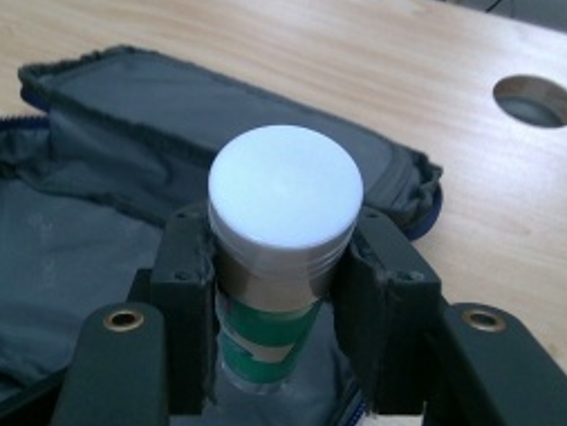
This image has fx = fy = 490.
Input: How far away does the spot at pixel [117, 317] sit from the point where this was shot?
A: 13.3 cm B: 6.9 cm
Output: B: 6.9 cm
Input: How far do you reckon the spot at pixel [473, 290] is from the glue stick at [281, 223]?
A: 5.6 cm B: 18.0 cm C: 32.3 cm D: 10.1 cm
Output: B: 18.0 cm
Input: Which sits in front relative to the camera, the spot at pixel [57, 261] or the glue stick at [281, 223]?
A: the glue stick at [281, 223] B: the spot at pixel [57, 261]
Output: A: the glue stick at [281, 223]
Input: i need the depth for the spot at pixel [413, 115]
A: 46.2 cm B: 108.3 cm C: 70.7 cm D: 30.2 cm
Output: D: 30.2 cm
